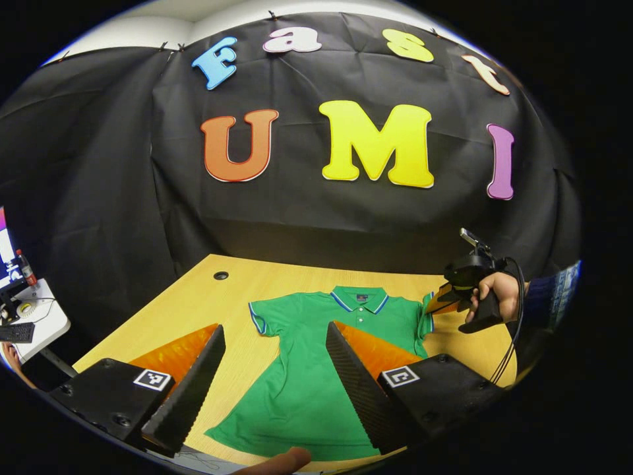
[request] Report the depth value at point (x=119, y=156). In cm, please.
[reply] 47.7 cm
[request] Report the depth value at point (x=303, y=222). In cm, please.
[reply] 65.6 cm
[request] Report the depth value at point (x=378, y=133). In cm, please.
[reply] 53.4 cm
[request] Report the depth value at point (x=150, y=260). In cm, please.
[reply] 68.5 cm
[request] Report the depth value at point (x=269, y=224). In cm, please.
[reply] 67.5 cm
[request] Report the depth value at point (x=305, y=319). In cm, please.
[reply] 46.7 cm
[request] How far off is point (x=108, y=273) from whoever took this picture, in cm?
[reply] 49.6 cm
